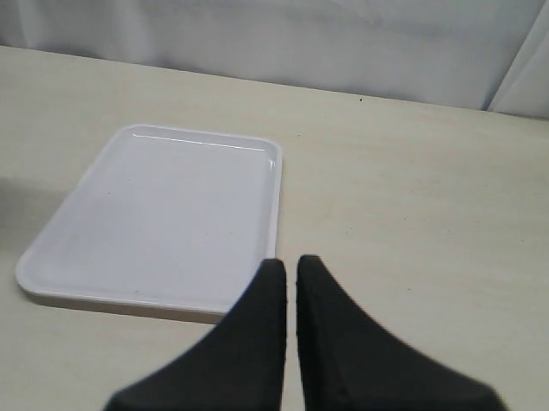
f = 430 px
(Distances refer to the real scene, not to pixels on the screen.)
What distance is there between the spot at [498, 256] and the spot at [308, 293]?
Around 38.6 cm, point to point.
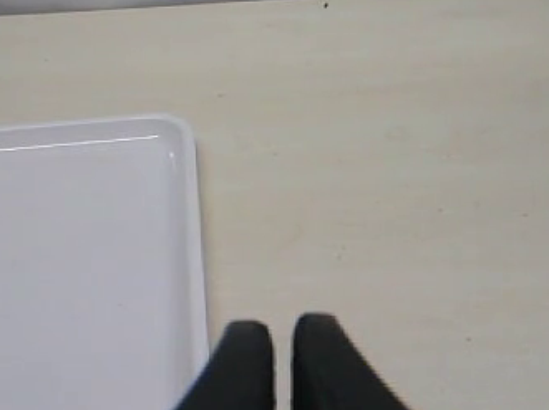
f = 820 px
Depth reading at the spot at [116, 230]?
It's 44.0 cm away.
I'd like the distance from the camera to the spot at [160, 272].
Depth: 41.1 cm.
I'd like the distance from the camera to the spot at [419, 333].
Somewhere near 37.3 cm.
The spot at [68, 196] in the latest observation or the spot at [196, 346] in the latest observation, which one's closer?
Should be the spot at [196, 346] in the latest observation.
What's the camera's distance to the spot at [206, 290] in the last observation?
Roughly 39.9 cm.
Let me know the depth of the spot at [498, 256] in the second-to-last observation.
That's 41.7 cm.
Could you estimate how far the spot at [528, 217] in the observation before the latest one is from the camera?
Roughly 47.8 cm from the viewpoint.
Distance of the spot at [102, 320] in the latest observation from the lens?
The spot at [102, 320] in the latest observation sits about 38.7 cm away.
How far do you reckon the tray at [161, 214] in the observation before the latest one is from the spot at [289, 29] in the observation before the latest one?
About 38.7 cm apart.
